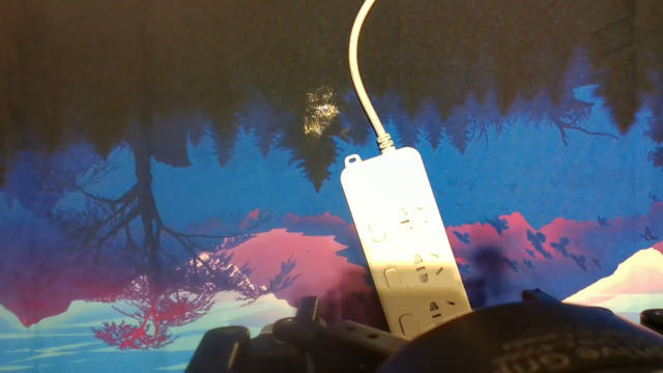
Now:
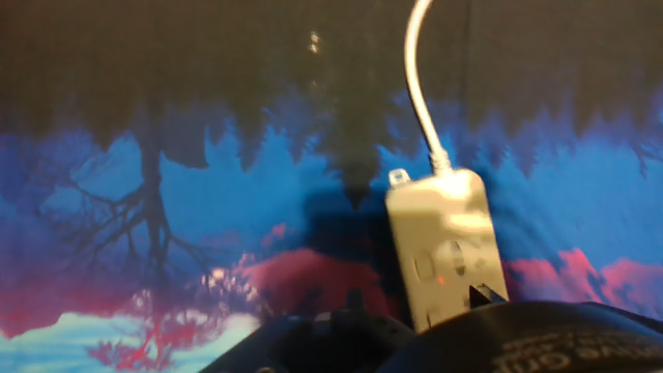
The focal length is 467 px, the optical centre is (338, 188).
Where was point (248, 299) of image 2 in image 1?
[231, 277]
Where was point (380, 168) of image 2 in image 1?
[336, 155]
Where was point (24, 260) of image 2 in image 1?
[39, 256]
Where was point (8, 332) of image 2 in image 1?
[26, 321]
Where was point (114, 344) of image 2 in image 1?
[118, 324]
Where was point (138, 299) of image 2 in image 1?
[136, 284]
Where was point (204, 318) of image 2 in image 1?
[194, 296]
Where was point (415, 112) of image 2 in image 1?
[362, 105]
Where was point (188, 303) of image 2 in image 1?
[179, 283]
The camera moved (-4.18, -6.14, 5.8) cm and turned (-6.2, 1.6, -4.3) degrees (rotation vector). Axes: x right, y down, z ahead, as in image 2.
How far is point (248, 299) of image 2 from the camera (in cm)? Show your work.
In image 1: (231, 277)
Lens distortion: small
Without the rotation = (231, 277) rotated by (6.2, -1.6, 4.3) degrees = (214, 217)
Shift in y = 217 - 299 = -82 px
Pixels from centre = 217 - 188 = 29 px
Depth = (focal length * move down - pixels from centre * move ahead) / shift = (467 * (-6.14) - 29 * 5.8) / (-82) = (-2867.38 - 168.2) / (-82) = -3035.58 / (-82) = 37.0 cm
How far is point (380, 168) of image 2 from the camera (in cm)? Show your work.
In image 1: (336, 155)
Lens distortion: small
Without the rotation = (336, 155) rotated by (6.2, -1.6, 4.3) degrees = (327, 103)
Shift in y = 103 - 168 = -65 px
Pixels from centre = 103 - 188 = -85 px
Depth = (focal length * move down - pixels from centre * move ahead) / shift = (467 * (-6.14) - (-85) * 5.8) / (-65) = (-2867.38 - (-493)) / (-65) = -2374.38 / (-65) = 36.5 cm
